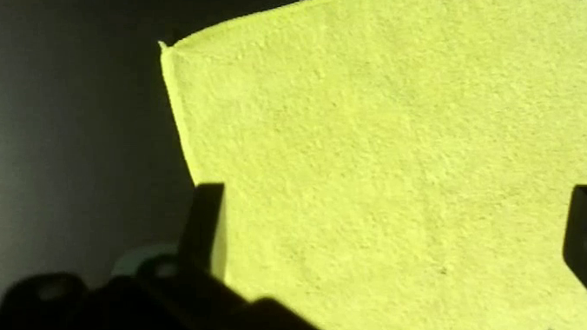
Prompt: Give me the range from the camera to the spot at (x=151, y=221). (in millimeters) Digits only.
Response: 443

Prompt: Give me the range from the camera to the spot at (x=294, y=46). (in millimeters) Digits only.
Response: 410

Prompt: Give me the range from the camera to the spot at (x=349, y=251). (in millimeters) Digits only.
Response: 474

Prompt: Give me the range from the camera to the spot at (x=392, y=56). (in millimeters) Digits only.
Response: 422

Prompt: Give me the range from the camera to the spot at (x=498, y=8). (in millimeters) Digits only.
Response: 419

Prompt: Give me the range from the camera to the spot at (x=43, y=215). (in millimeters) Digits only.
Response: 430

